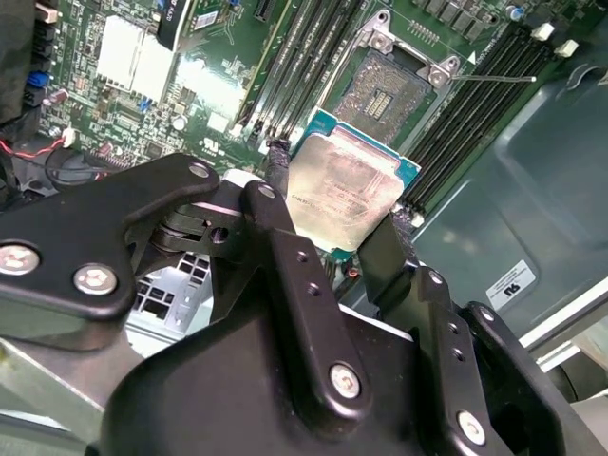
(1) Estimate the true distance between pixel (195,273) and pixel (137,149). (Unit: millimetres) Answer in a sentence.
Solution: Taking depth into account, pixel (195,273) and pixel (137,149) are 120 millimetres apart.
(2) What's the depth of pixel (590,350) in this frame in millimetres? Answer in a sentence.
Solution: Pixel (590,350) has a depth from the camera of 339 millimetres.
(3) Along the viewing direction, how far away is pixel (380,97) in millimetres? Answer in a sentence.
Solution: In camera coordinates, pixel (380,97) has a depth of 261 millimetres.
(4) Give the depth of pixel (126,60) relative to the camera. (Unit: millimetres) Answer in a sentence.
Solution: Pixel (126,60) appears at a camera distance of 246 millimetres.
